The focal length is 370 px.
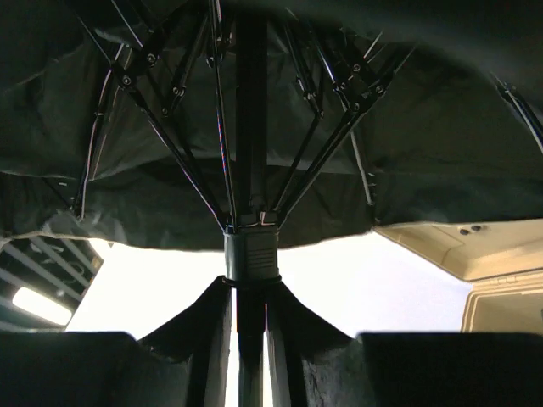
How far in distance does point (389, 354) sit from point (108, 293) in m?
0.93

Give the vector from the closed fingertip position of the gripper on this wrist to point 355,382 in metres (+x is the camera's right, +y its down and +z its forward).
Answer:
(0.018, -0.011, -0.112)

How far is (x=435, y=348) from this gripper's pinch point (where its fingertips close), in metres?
0.12

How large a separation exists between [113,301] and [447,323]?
723 millimetres

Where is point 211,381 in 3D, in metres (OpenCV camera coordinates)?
(-0.012, 0.035, 0.072)

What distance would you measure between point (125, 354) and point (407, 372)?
1.00 inches

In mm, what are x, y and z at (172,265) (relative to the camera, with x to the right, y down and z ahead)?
(-242, 152, 887)

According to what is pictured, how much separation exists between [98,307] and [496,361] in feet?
3.06

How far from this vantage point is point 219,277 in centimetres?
12.2

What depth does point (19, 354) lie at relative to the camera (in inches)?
1.22

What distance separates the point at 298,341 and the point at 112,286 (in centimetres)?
88.5

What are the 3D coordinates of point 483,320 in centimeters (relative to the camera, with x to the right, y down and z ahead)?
(38.3, 21.2, 67.9)

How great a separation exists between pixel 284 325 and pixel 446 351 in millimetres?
56

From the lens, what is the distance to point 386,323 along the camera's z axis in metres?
0.72

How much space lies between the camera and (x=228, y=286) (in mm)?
115

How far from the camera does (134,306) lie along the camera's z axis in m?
0.84

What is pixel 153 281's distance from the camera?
870 millimetres

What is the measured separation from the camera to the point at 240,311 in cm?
11.7

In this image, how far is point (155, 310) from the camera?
0.85 meters

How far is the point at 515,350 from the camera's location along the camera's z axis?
34 mm
